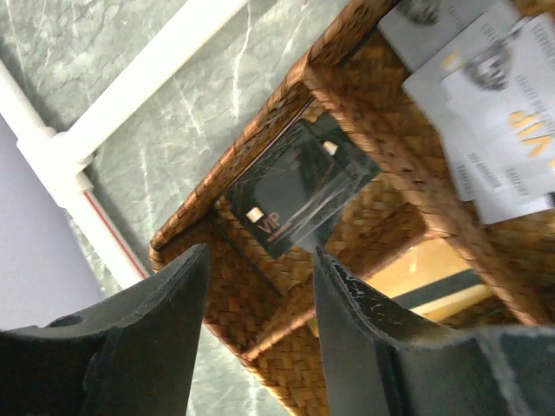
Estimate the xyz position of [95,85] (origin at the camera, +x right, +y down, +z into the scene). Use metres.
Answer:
(-0.152, -0.103, 0.312)

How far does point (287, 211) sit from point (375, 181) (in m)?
0.068

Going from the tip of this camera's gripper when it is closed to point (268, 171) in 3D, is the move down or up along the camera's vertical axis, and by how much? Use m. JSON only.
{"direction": "up", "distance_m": 0.045}

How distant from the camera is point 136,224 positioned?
0.344 metres

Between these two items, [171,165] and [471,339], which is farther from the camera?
[171,165]

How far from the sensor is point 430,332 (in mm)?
68

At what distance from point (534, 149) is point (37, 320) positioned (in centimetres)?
42.5

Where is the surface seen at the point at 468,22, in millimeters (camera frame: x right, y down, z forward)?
(102, -99, 199)

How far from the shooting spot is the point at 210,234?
0.958 ft

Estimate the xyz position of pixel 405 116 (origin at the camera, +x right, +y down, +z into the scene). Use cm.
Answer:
(7.8, -5.6, 22.8)

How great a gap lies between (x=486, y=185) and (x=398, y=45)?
0.097 m

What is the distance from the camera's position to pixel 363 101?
22.0cm

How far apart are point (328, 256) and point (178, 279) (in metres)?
0.052

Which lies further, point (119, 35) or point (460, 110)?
point (119, 35)

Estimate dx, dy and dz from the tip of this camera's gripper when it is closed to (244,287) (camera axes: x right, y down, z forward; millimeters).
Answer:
(-19, 42, 138)

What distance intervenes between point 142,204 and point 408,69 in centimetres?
24.1

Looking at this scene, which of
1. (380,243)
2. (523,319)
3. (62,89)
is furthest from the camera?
(62,89)

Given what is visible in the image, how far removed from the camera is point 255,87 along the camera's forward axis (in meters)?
0.260

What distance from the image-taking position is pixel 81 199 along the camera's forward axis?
12.95 inches

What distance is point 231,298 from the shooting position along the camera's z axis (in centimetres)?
27.0

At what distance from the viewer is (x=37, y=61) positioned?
1.072 ft

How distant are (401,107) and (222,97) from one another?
12.5 centimetres

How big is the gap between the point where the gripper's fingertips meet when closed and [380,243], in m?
0.090

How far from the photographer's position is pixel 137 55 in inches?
11.31

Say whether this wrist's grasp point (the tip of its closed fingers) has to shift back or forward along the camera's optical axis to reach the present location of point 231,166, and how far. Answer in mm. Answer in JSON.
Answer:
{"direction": "forward", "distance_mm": 81}

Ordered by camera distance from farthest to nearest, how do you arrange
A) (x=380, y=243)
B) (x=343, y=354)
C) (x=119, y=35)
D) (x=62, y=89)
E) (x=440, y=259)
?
1. (x=62, y=89)
2. (x=119, y=35)
3. (x=440, y=259)
4. (x=380, y=243)
5. (x=343, y=354)
